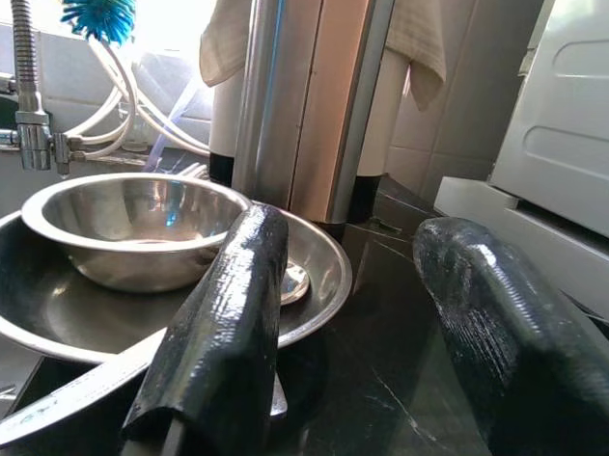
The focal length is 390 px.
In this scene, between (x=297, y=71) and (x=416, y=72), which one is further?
(x=416, y=72)

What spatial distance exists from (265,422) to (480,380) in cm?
3.8

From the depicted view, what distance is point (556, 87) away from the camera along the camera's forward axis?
40.7 centimetres

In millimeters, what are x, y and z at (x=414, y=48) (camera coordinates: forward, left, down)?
(375, -108, -175)

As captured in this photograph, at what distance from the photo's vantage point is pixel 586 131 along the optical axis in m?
0.374

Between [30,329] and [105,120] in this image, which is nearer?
[30,329]

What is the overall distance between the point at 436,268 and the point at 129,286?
0.172 metres

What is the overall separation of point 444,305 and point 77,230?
220 mm

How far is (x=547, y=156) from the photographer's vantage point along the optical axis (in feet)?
1.348

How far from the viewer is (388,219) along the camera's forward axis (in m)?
0.408

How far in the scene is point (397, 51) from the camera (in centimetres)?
36.8

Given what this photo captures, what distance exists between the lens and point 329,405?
0.541 feet

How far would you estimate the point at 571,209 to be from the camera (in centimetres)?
37.9

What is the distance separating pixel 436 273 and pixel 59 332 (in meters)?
0.173

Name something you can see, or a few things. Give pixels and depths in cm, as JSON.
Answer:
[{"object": "steel bowl", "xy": [130, 228], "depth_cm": 25.1}, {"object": "black counter", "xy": [400, 382], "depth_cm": 18.4}, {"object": "wide steel dish", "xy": [313, 285], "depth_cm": 22.7}, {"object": "spoon handle", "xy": [72, 394], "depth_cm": 11.7}]

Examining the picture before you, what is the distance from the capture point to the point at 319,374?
18.0cm

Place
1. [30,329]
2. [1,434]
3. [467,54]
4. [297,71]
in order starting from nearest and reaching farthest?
[1,434] < [30,329] < [297,71] < [467,54]

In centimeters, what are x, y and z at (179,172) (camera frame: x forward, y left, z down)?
(42.6, 13.6, -6.1)
